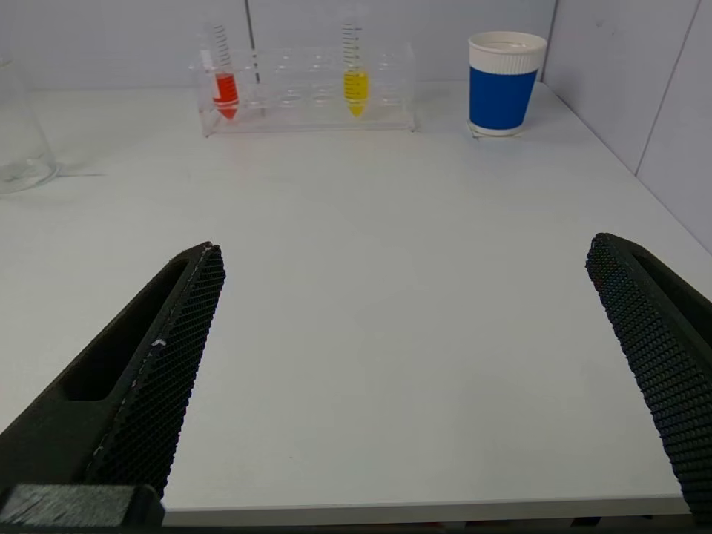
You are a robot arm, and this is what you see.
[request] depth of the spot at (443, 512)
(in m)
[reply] 0.210 metres
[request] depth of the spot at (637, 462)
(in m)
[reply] 0.221 metres
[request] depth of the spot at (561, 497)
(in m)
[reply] 0.208 metres
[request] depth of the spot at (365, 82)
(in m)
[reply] 0.520 metres
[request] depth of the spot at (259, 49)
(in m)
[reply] 0.656 metres
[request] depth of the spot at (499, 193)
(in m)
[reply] 0.424 metres
